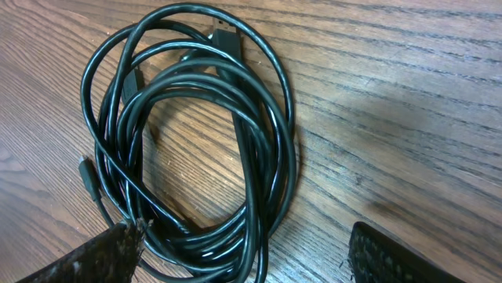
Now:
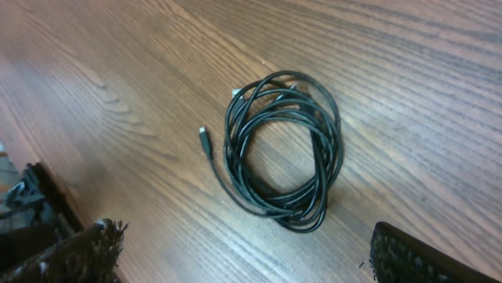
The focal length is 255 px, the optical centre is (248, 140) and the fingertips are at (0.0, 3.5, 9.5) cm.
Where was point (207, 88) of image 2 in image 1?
[60, 89]
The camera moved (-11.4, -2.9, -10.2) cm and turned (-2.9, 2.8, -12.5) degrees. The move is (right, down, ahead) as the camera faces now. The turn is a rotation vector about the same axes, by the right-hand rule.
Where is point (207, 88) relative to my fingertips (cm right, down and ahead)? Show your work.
Match in image 1: (60, 89)
Lens distortion: small
Corrected for the turn = (60, 89) rotated by (2.9, -2.8, 12.5) degrees = (55, 30)
Parallax in x = 55 - 207 = -152 px
Pixels from centre = 55 - 248 = -193 px
Depth = (focal length × move right - pixels from centre × move ahead) / parallax = (255 × (-11.4) - (-193) × (-10.2)) / (-152) = (-2907 - 1968.6) / (-152) = -4875.6 / (-152) = 32.1 cm
Right of the camera = (x - centre x) × depth / focal length = (207 - 248) × 32.1 / 255 = -5.2 cm
Down from the camera = (y - centre y) × depth / focal length = (88 - 140) × 32.1 / 255 = -6.5 cm
Offset = (right, down, depth) - fingertips = (-5.2, -6.5, 32.1) - (0.0, 3.5, 9.5) = (-5.2, -10.0, 22.6) cm
If I closed now, would that point be between the fingertips? no
